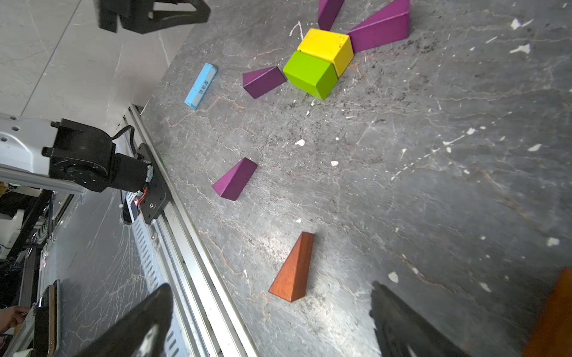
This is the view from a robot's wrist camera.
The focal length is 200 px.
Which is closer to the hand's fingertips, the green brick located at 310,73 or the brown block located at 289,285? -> If you compare the green brick located at 310,73 and the brown block located at 289,285, the one nearest the gripper jaws is the brown block.
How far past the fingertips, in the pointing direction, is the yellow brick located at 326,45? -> Measured along the approach axis, the fingertips are short of the yellow brick located at 326,45 by 21.1 cm.
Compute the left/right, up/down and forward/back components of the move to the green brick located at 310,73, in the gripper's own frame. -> In the gripper's own frame, the offset from the fingertips to the green brick located at 310,73 is 3.9 cm to the right, 8.6 cm up and 19.8 cm forward.
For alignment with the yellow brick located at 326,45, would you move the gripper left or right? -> The yellow brick located at 326,45 is positioned to the gripper's right.
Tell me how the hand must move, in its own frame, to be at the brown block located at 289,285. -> In the end effector's own frame, reaching the brown block located at 289,285 takes a move of 1.1 cm to the right, 7.4 cm down and 5.9 cm forward.
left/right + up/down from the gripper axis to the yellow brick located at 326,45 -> To line the gripper up with the yellow brick located at 326,45 in its own frame, it should move 5.7 cm to the right and 11.4 cm up.
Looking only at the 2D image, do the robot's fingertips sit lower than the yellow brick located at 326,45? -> Yes.
